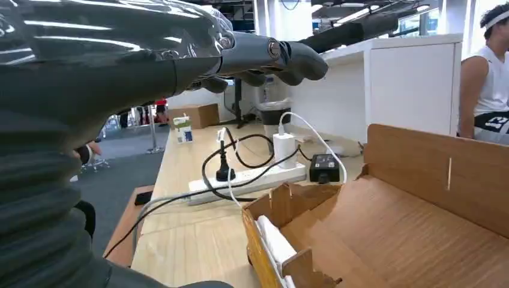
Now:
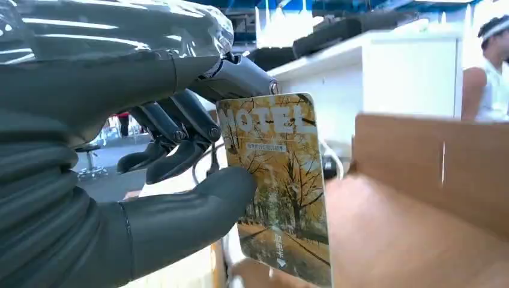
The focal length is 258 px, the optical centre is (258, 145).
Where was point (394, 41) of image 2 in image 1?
[395, 47]
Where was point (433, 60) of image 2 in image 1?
[431, 63]
